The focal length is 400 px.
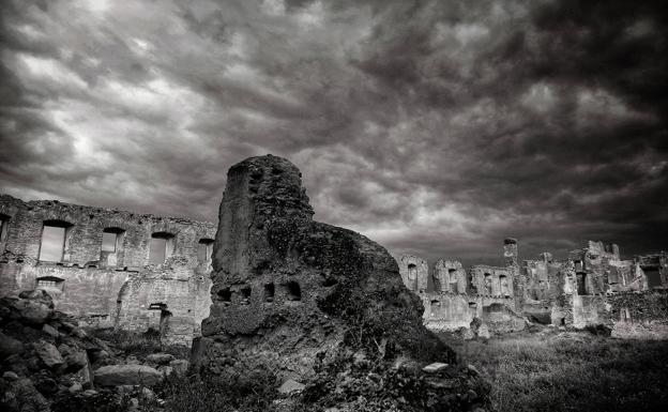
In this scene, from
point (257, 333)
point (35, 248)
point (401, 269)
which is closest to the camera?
point (257, 333)

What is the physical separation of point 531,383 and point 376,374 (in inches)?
216

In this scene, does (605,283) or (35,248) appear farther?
(605,283)

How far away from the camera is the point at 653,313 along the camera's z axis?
20.2m

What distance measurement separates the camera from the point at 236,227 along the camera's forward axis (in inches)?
287

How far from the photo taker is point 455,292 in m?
29.8

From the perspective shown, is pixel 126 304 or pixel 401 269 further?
pixel 401 269

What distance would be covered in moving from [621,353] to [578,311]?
51.0 ft

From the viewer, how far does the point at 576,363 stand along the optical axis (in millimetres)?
12000

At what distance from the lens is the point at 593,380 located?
9.06 metres

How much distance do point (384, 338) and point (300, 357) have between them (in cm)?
135

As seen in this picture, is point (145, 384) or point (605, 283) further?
point (605, 283)

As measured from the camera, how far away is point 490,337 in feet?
80.3

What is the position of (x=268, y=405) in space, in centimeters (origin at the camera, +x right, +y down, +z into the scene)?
(-89, 269, 534)

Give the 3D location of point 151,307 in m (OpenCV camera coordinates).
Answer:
(-8.78, 4.89, 19.02)

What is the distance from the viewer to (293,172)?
751 cm

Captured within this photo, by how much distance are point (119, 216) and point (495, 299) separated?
2782 centimetres

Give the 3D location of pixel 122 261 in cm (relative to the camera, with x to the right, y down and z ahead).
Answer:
(-1004, 264, 1877)

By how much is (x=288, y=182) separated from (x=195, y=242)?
15.0m

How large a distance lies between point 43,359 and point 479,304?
2966 centimetres

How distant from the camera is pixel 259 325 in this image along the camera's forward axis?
6.39 m

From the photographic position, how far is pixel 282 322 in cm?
632

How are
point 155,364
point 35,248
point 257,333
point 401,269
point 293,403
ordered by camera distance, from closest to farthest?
1. point 293,403
2. point 257,333
3. point 155,364
4. point 35,248
5. point 401,269
